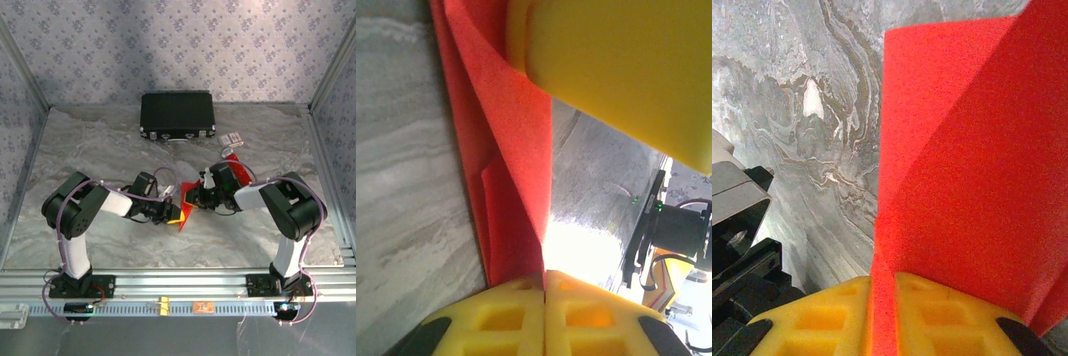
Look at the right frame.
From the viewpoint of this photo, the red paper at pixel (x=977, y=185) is 0.068 m away.
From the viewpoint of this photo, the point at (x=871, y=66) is 0.098 m away.
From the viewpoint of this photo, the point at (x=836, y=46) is 0.113 m away.
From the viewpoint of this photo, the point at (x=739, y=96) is 0.233 m away.
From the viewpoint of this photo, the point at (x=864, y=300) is 0.074 m away.
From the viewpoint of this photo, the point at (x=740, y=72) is 0.224 m away.
